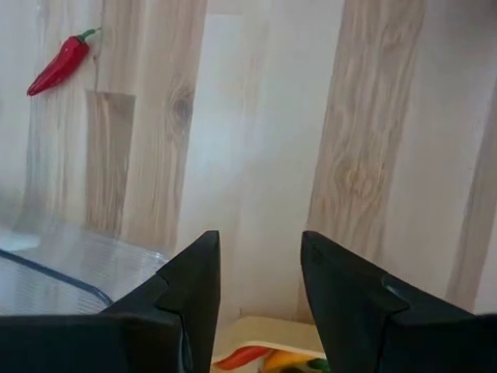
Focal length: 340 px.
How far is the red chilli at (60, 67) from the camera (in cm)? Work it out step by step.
Physical span ≈ 5.6 cm
Edges: (43, 90), (91, 29)
Span in the image = √((91 − 43)² + (90 − 29)²) = 78 px
Depth = focal length × physical span / span in the image = 340 × 5.6 / 78 = 24.4 cm
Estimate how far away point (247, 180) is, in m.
0.225
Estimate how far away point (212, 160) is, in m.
0.229
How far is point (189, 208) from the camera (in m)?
0.235
